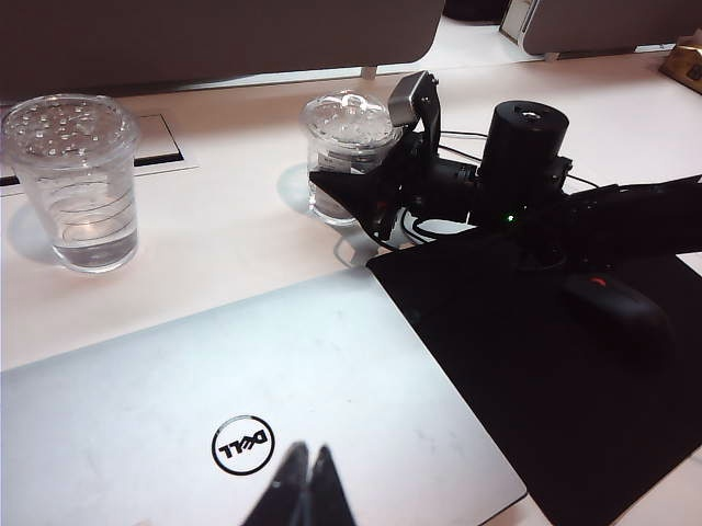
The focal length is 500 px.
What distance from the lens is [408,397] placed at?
0.380m

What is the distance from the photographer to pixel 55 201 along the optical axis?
36.3 cm

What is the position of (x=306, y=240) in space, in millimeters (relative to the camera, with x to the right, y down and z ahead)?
(-55, -24, 504)

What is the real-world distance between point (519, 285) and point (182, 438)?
0.344 metres

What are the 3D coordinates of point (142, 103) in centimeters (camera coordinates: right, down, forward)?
(-27.0, -19.9, 61.8)

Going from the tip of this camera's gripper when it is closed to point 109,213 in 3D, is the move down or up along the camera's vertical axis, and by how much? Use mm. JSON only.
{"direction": "up", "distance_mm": 78}

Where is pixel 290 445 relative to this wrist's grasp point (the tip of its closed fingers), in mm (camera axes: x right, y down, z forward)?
(-38, 85, 243)

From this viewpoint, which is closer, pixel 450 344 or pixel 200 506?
pixel 200 506

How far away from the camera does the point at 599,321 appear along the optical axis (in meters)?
0.483

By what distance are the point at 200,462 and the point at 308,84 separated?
1.848 ft

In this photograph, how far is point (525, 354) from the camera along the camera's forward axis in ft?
1.468

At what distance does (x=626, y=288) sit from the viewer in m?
0.497

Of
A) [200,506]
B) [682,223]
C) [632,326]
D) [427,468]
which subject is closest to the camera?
[200,506]

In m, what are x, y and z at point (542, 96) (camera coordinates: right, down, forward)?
(0.307, -0.283, 0.845)

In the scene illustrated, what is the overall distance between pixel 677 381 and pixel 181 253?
0.472 m

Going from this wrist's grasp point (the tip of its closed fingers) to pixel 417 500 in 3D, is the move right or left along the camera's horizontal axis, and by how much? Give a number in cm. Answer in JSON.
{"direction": "right", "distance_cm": 4.7}

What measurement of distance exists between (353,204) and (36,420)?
29.4 cm

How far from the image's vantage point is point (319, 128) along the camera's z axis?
458mm

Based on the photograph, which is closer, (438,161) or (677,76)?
(438,161)

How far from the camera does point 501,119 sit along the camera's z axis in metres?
0.414

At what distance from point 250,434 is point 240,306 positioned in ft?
0.363

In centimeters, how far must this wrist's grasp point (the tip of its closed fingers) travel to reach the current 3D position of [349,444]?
26.6

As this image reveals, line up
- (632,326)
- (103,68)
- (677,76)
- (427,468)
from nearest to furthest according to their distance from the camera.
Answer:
(427,468)
(632,326)
(103,68)
(677,76)

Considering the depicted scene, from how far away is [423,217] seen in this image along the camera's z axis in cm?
49.2

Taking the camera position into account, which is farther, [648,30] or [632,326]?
[648,30]

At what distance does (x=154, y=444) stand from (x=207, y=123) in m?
0.414

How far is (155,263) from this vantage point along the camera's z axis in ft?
1.473
